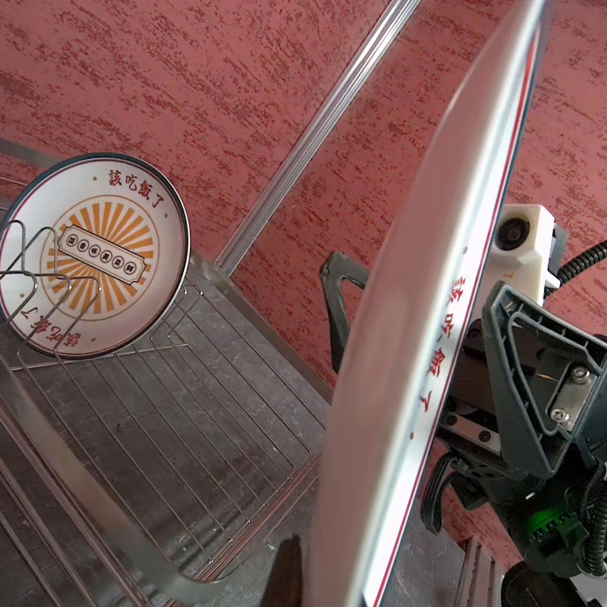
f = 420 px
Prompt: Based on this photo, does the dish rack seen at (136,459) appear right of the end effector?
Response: no

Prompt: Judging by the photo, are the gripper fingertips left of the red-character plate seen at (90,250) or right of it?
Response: right

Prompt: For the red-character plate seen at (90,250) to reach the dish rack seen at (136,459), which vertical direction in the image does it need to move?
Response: down

